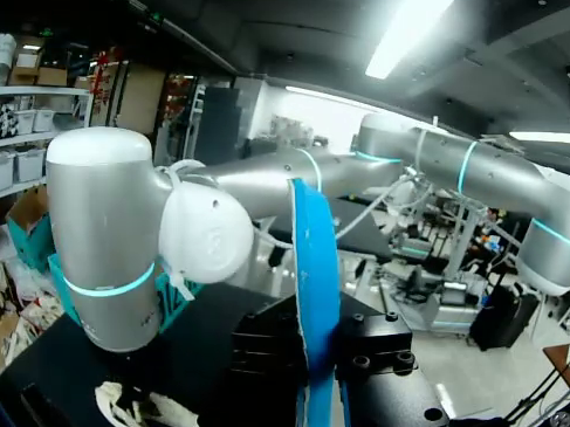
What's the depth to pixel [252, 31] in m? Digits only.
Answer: 3.48
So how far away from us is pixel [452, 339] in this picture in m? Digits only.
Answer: 1.54
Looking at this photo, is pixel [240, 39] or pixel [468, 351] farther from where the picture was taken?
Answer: pixel [240, 39]
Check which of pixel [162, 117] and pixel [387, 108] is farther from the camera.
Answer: pixel [387, 108]
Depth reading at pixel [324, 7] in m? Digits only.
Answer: 2.27
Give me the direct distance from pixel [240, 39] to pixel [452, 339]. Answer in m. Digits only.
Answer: 5.41
